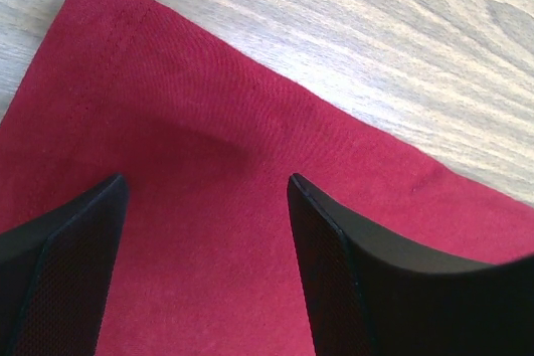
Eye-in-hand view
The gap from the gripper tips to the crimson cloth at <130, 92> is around 1.7 inches.
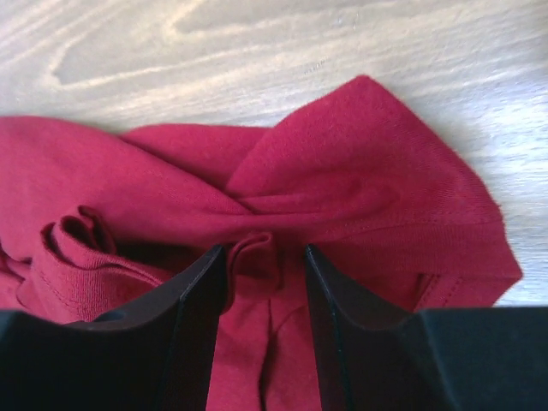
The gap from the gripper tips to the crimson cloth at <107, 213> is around 3.4 inches.
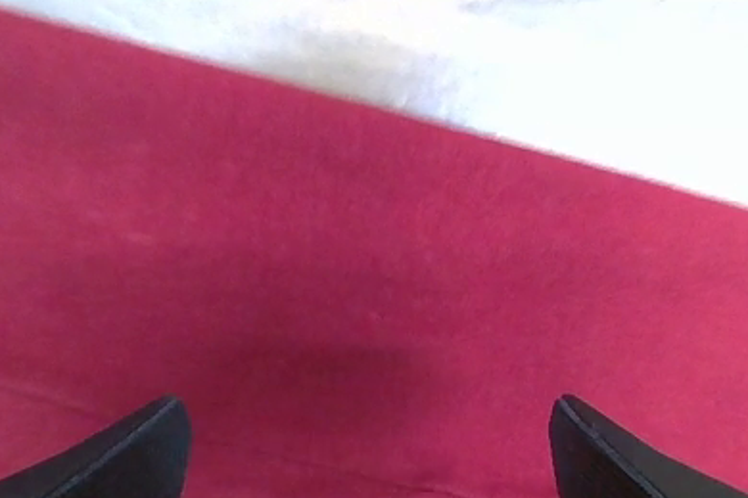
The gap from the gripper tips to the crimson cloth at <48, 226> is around 3.1 inches.
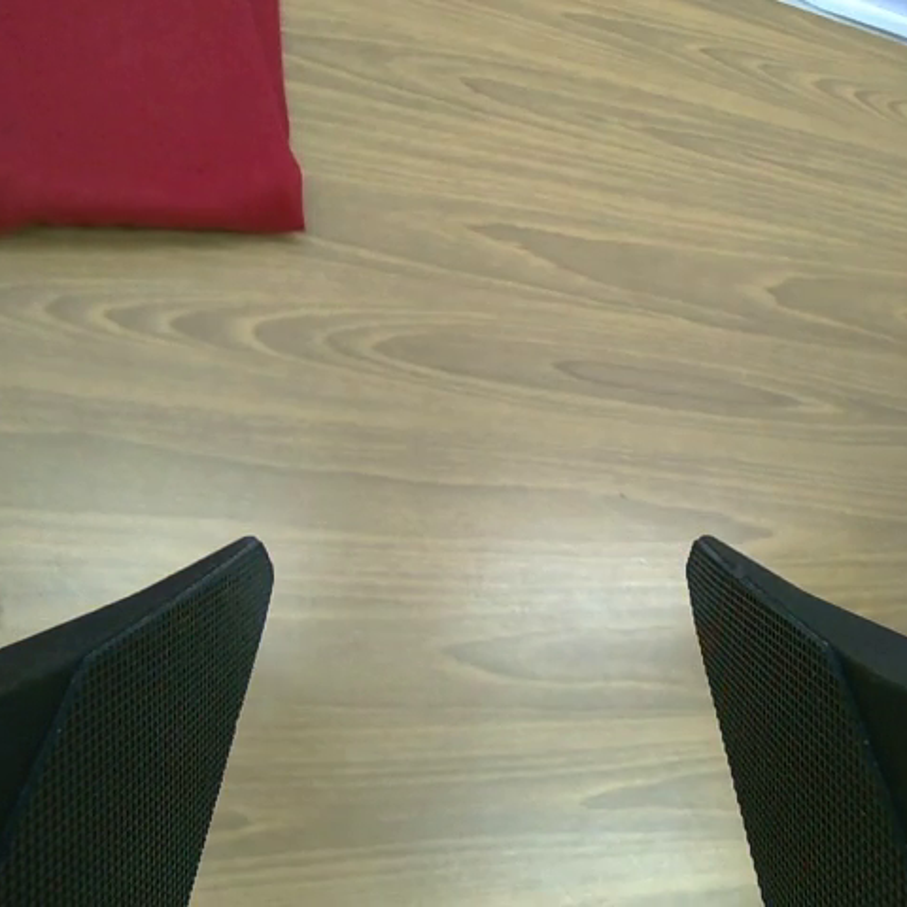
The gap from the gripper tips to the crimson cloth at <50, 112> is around 12.4 inches.
